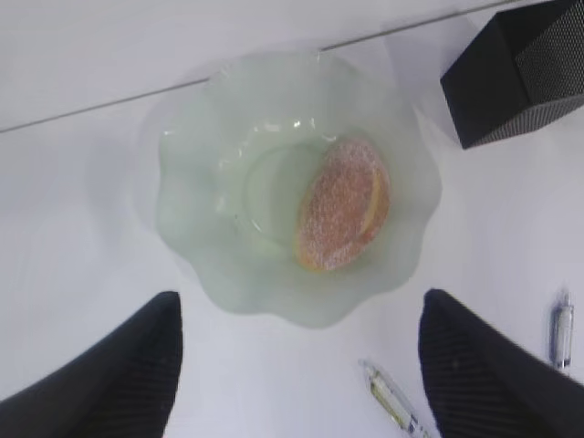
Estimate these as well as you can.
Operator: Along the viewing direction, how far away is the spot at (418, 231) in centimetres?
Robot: 33.7 centimeters
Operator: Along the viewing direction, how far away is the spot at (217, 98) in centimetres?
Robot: 35.3 centimeters
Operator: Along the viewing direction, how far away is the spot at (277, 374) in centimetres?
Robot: 37.2 centimeters
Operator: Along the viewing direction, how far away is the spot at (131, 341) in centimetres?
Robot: 9.0 centimeters
